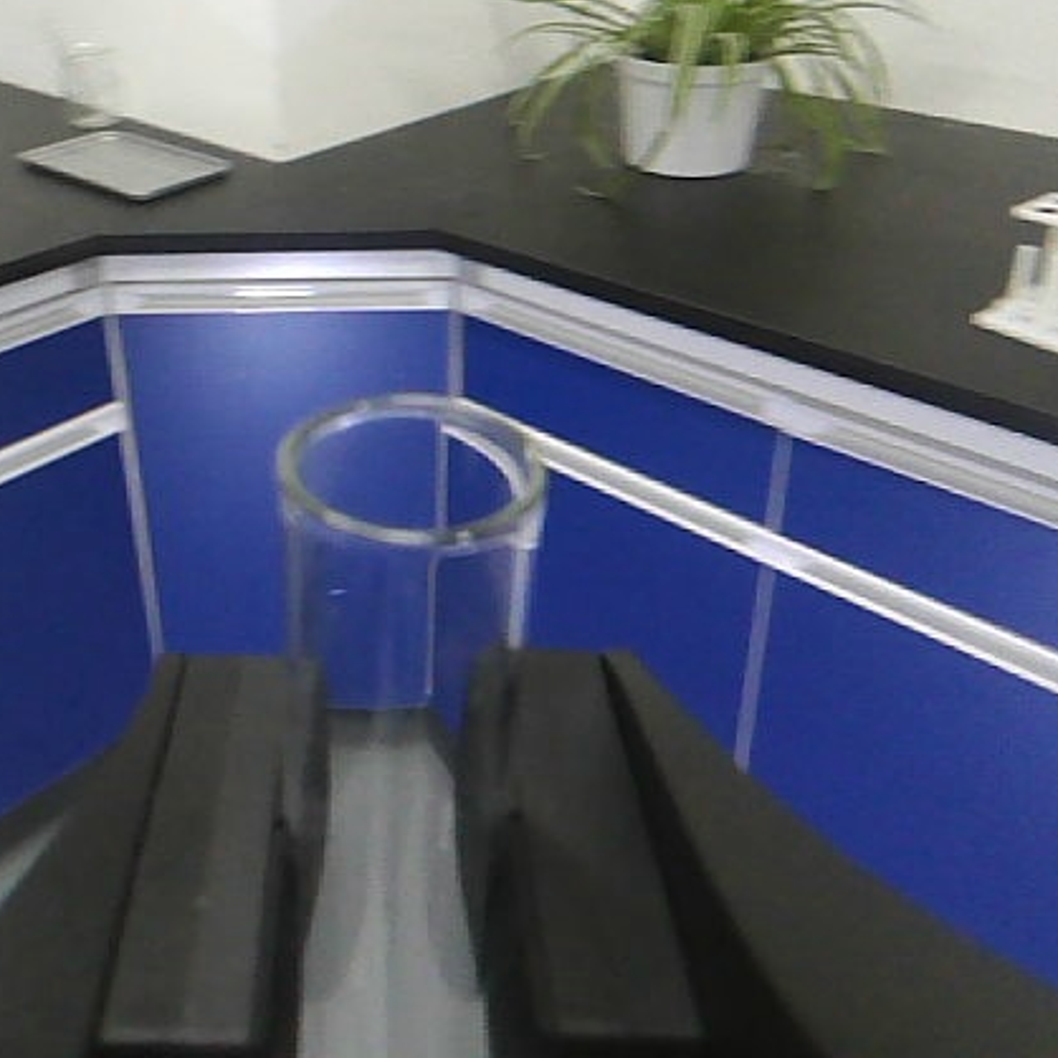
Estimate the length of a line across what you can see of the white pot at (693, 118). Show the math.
True size ≈ 14.7 cm
Edges: (624, 116), (758, 121)
Size in the image = √((758 - 624)² + (121 - 116)²) = 134 px
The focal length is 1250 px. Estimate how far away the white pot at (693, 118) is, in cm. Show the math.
Distance from the camera = focal length × true size / size in the image = 1250 × 14.7 / 134 = 137.1 cm
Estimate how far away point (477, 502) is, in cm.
9.9
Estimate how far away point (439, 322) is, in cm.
136.4
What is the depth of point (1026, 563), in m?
1.003
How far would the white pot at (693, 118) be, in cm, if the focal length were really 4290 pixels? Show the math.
Distance from the camera = focal length × true size / size in the image = 4290 × 14.7 / 134 = 470.6 cm
